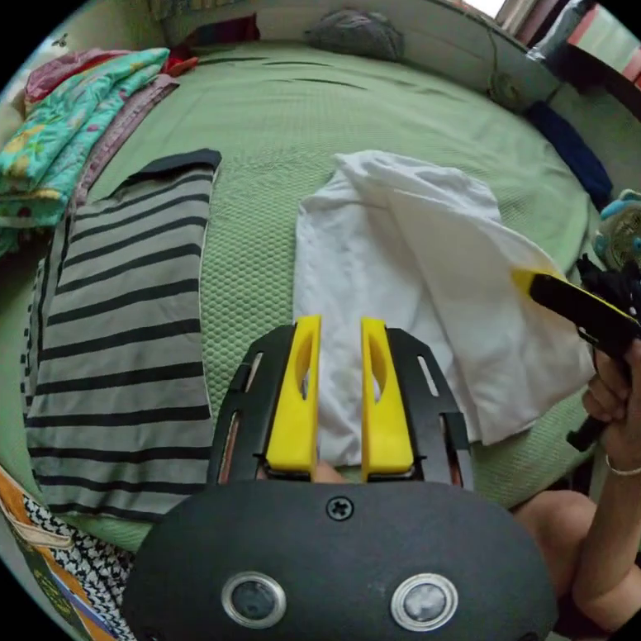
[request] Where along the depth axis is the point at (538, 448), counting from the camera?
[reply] I'd say 20.5 centimetres.
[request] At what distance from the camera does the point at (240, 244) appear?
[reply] Approximately 23.7 centimetres.
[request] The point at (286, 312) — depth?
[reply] Looks like 22.1 centimetres.
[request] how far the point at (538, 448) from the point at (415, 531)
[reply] Around 36.0 centimetres, point to point.
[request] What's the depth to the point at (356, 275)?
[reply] Depth: 24.0 centimetres.
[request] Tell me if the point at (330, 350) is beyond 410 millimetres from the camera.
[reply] no
